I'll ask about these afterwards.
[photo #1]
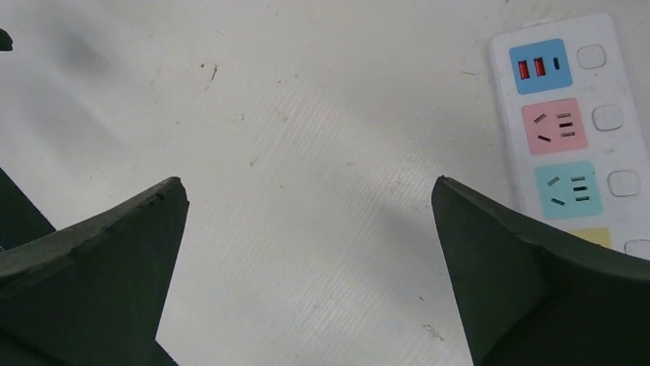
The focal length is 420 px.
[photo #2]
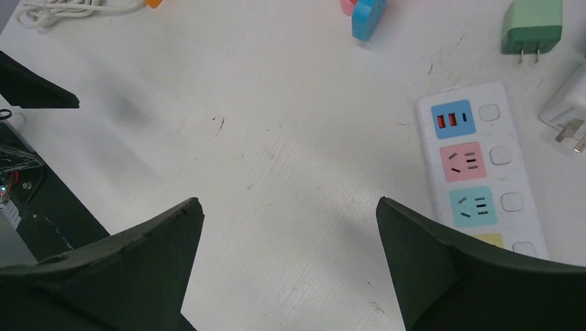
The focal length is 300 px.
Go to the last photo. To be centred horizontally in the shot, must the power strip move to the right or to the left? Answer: Left
